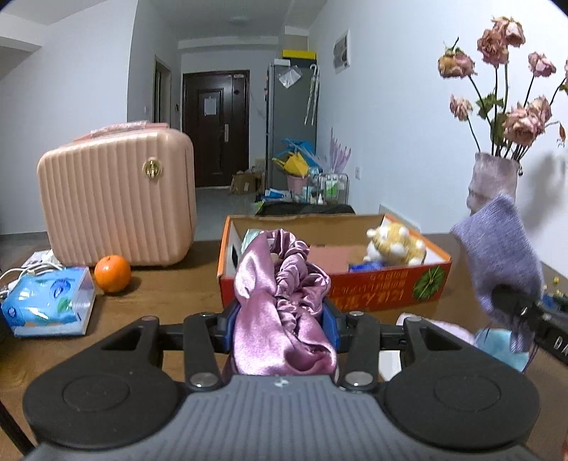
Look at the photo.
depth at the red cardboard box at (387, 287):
0.32 metres.
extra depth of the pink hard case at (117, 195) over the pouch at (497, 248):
0.22 metres.
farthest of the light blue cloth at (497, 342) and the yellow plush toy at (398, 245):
The yellow plush toy.
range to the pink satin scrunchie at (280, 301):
0.12 metres.
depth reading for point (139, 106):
2.31 metres.
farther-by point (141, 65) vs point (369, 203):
0.48 metres.
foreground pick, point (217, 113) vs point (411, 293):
Point (411, 293).
